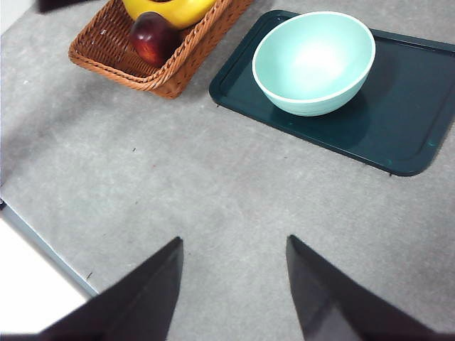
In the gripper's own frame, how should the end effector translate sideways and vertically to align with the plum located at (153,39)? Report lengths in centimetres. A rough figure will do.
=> The in-plane displacement from the gripper axis to the plum located at (153,39) amounts to 10 cm left and 8 cm up.
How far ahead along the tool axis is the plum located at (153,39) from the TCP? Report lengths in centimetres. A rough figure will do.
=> That'd be 33 cm.
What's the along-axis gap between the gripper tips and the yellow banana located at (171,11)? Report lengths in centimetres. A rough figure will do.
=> About 39 cm.
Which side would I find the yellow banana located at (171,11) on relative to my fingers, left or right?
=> That's left.
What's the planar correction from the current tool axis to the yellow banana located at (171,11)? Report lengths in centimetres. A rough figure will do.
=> Move the gripper 8 cm left and 12 cm up.
